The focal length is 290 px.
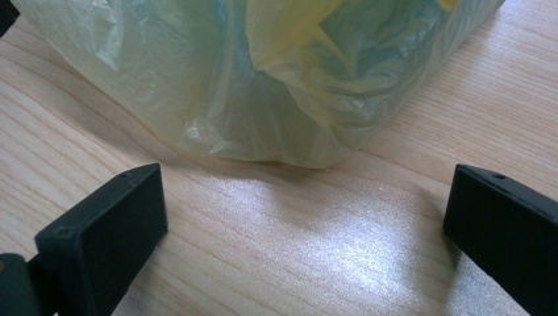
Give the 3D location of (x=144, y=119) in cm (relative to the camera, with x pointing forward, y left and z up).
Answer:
(8.6, 4.1, 1.2)

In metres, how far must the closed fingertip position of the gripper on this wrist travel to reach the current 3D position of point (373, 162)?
0.029

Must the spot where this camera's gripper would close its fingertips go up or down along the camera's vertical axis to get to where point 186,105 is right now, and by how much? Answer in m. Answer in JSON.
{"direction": "up", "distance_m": 0.023}

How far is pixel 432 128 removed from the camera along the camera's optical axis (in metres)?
0.119

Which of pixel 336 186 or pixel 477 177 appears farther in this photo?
pixel 336 186

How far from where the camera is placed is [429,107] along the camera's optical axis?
12.3 centimetres

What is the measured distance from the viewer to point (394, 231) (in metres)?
0.101

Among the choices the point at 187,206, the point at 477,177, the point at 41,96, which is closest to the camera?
the point at 477,177

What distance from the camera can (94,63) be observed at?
0.267ft

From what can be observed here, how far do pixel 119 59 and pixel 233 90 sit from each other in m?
0.037

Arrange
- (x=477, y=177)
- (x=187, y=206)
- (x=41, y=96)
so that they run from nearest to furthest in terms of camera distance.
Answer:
(x=477, y=177) → (x=187, y=206) → (x=41, y=96)

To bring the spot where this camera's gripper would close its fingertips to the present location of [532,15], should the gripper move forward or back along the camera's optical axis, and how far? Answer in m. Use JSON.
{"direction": "forward", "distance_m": 0.033}

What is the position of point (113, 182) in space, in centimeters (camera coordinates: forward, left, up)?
(7.2, 4.2, -0.6)

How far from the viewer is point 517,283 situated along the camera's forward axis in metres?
0.065

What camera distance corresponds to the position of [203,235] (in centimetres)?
10.1

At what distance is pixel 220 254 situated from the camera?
0.321 feet

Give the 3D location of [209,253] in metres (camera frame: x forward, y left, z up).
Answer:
(0.098, 0.024, -0.033)

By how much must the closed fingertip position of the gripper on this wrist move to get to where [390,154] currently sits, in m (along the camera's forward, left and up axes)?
(0.002, -0.036, 0.008)

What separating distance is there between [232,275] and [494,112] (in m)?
0.126

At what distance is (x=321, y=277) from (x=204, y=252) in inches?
1.60

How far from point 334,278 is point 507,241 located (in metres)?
0.049

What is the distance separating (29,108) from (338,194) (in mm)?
136

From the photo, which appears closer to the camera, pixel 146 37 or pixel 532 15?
pixel 146 37

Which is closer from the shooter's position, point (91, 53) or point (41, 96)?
point (91, 53)

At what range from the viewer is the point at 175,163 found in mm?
112

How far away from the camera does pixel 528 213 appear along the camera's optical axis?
0.199ft

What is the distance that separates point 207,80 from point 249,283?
6.6cm
